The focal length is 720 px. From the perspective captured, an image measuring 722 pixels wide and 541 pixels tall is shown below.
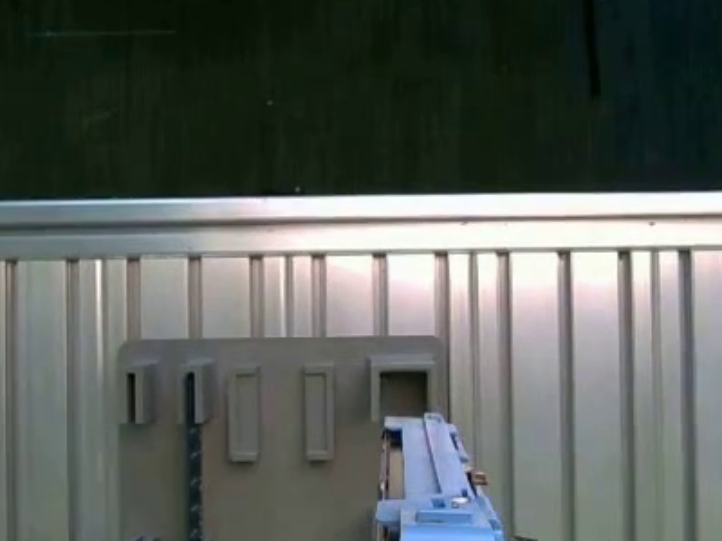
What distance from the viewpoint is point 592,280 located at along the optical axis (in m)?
0.459

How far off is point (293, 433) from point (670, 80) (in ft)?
3.694

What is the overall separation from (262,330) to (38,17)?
1087 mm

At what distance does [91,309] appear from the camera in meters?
0.462

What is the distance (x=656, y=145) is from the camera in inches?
50.24

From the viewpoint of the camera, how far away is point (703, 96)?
1.283 m

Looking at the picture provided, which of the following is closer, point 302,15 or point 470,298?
point 470,298

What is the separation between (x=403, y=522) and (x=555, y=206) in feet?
1.140

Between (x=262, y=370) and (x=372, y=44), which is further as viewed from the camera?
(x=372, y=44)

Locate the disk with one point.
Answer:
(437, 505)

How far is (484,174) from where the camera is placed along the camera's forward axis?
1.268m

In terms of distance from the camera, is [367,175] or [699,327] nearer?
[699,327]

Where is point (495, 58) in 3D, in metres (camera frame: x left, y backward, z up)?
(-0.241, -1.276, 0.378)

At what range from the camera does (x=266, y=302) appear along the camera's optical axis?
18.15 inches

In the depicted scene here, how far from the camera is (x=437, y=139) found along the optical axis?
1.270 meters

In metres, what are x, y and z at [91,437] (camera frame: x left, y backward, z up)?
(0.172, -0.459, -0.107)

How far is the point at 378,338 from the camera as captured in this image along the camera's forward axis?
0.453 meters

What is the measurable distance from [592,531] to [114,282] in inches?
13.67

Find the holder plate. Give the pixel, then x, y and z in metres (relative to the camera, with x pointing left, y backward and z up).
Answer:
(275, 462), at (0.053, -0.447, -0.120)
